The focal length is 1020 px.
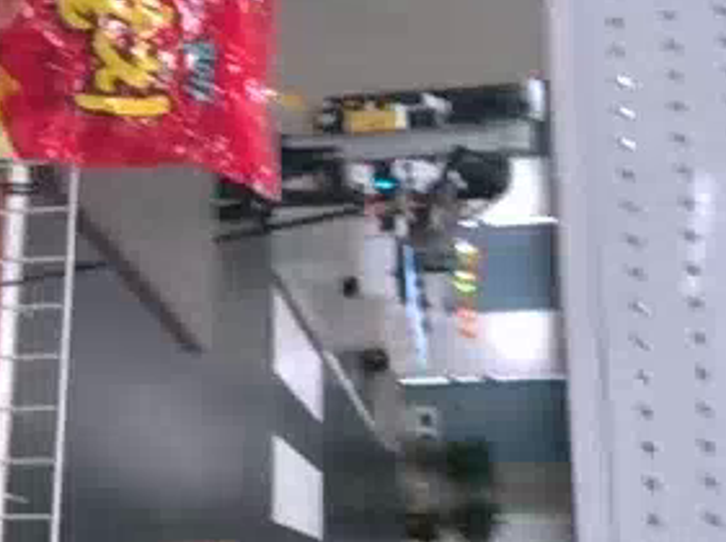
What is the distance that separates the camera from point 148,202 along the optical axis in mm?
1470

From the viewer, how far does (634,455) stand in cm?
45.2

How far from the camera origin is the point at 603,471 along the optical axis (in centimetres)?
45.1

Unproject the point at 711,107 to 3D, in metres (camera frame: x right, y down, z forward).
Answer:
(0.163, -0.076, 0.497)

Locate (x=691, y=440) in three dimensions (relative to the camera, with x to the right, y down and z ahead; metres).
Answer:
(0.143, 0.075, 0.452)

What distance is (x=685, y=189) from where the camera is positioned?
485 millimetres

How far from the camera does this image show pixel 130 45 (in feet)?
1.54

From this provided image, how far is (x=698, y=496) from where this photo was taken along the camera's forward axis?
445mm

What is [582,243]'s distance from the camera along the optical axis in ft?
1.58

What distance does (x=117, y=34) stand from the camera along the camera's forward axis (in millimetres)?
467

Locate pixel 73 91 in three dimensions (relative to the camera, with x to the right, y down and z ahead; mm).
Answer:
(-130, -80, 456)

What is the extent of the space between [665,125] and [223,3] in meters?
0.22

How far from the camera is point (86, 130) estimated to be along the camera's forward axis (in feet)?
1.51
